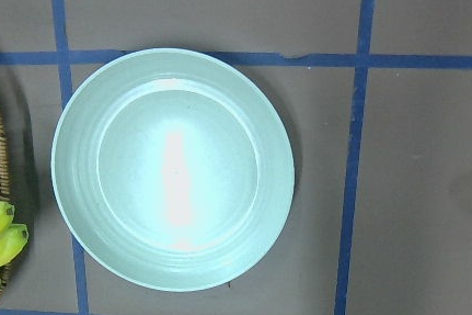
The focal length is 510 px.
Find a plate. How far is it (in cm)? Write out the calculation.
Location: (174, 175)
Opposite edges: (52, 170), (294, 170)
Size in the image = 294 − 52 = 242 px
Actual size ≈ 19.5 cm
Distance from the camera = focal length × actual size / size in the image = 510 × 19.5 / 242 = 41.1 cm
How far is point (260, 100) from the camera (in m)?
0.389
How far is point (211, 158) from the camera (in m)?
0.424
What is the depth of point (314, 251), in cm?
44.9
